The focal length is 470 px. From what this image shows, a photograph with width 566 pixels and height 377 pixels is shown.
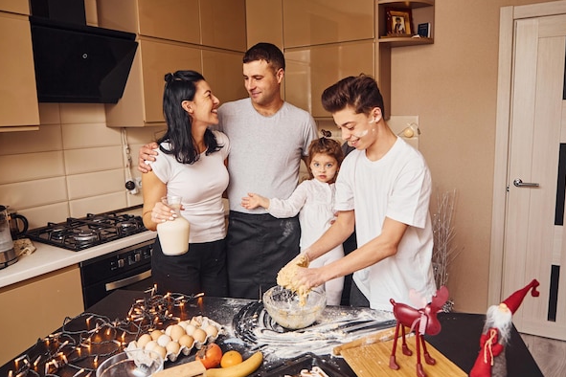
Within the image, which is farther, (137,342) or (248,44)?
(248,44)

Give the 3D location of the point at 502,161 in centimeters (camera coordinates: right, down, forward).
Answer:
(146, -18, 312)

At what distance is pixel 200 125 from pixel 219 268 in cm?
69

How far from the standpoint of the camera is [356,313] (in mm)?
1498

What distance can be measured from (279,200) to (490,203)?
1675 mm

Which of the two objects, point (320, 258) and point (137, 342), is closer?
point (137, 342)

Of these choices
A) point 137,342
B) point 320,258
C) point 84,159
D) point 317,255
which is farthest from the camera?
point 84,159

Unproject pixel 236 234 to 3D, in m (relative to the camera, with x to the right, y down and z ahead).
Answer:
(-0.24, 0.24, 2.42)

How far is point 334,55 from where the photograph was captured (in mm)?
3218

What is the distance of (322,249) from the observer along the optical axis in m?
1.82

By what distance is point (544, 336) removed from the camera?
3.21m

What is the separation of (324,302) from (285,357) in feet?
0.85

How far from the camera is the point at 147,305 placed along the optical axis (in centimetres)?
160

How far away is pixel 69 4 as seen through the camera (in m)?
2.45

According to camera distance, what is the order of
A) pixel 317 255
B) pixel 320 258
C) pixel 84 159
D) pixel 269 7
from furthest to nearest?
pixel 269 7
pixel 84 159
pixel 320 258
pixel 317 255

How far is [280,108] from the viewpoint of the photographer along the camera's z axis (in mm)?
2408

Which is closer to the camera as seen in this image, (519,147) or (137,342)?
(137,342)

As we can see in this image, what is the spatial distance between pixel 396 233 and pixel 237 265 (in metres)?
1.06

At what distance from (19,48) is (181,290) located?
4.33ft

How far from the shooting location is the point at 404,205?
5.16ft

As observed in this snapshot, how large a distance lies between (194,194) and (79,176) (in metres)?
1.10

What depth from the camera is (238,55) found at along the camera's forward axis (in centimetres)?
343

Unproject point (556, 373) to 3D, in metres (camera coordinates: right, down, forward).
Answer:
(1.61, 1.09, 2.75)
